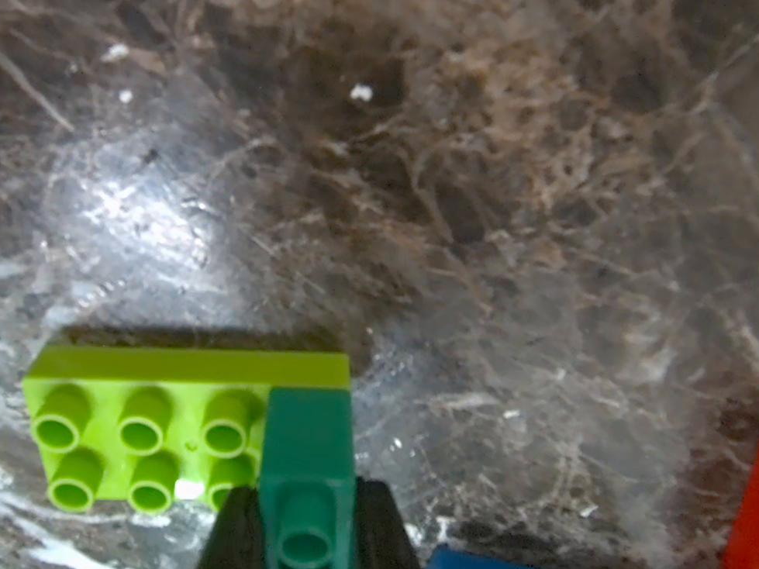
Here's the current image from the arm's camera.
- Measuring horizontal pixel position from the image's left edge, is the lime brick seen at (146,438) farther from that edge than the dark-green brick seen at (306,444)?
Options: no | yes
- no
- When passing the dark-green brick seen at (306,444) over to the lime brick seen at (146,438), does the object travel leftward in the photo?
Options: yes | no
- yes
